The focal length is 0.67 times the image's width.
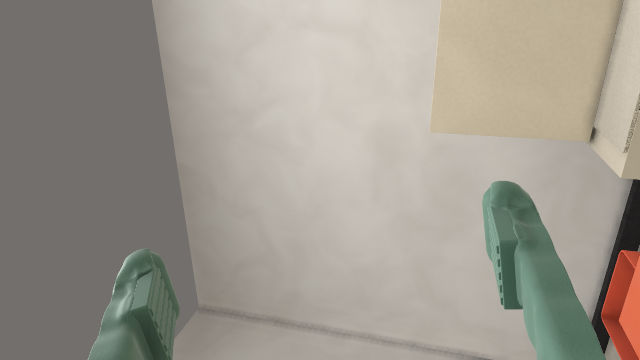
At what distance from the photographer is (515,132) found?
1578 millimetres

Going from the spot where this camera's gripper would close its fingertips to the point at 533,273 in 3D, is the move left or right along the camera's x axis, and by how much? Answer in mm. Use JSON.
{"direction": "right", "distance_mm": 55}

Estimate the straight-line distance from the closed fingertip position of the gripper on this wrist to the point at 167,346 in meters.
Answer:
0.066

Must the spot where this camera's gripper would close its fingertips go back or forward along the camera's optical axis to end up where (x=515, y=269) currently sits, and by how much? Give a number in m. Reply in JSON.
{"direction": "back", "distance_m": 0.042}

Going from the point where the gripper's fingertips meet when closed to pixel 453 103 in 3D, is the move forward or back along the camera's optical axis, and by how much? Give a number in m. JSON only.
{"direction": "forward", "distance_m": 1.420}

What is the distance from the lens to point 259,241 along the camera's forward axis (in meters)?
2.944

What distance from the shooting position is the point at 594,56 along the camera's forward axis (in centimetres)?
142.3

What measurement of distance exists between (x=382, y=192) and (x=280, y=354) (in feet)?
4.272

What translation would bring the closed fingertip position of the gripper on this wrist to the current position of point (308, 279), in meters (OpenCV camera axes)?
(-0.080, 0.652, 2.786)

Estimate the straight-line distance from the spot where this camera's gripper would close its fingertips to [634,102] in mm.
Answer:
1379

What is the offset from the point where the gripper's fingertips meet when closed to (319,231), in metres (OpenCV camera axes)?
(-0.005, 0.303, 2.615)

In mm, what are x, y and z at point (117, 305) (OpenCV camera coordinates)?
(-67, 42, 144)

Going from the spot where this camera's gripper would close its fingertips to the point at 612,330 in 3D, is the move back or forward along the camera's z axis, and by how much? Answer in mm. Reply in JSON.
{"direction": "forward", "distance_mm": 488}

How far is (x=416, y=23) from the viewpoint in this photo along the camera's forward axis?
7.116 ft

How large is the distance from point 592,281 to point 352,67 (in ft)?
5.936

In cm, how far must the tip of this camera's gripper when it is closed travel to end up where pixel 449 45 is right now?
150.8

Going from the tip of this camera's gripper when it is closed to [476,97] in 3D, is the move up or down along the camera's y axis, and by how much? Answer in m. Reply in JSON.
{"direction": "up", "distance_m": 0.327}

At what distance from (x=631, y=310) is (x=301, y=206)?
224.9cm

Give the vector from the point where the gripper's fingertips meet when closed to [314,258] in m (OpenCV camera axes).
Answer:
(-0.038, 0.494, 2.706)

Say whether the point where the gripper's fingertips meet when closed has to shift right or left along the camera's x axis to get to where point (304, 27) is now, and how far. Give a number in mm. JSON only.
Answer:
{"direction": "left", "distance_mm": 85}
